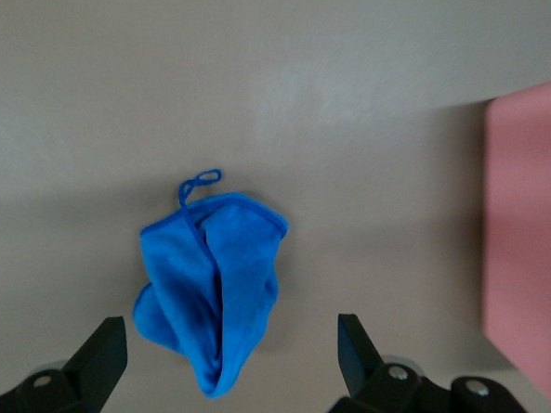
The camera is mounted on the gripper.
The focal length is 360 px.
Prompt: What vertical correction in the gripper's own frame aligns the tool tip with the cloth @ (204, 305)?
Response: down by 3.2 cm

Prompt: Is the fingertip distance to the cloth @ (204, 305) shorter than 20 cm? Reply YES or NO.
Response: YES

